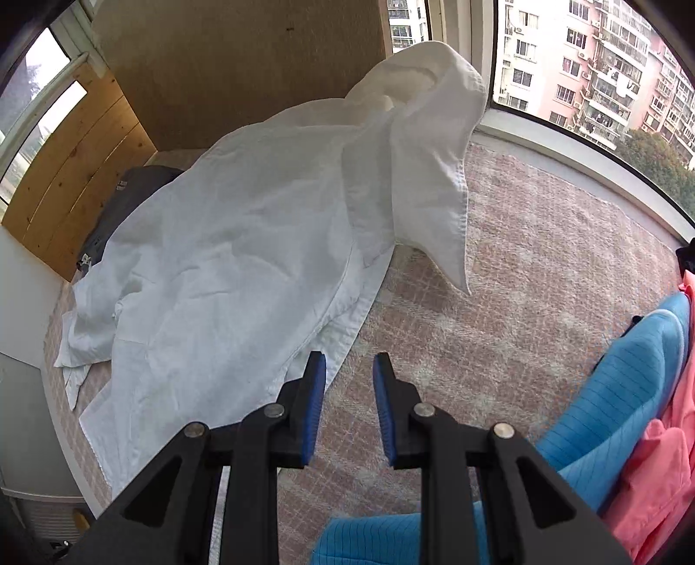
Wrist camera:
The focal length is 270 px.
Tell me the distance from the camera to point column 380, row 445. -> 15.5 centimetres
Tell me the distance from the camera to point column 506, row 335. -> 16.2 centimetres
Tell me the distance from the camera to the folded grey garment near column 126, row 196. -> 32.6 centimetres
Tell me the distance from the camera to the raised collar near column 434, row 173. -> 15.5 centimetres
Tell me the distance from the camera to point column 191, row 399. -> 16.4 centimetres
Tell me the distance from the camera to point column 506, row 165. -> 20.6 centimetres
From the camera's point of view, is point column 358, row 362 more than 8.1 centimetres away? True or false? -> True
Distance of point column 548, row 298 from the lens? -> 16.4 centimetres
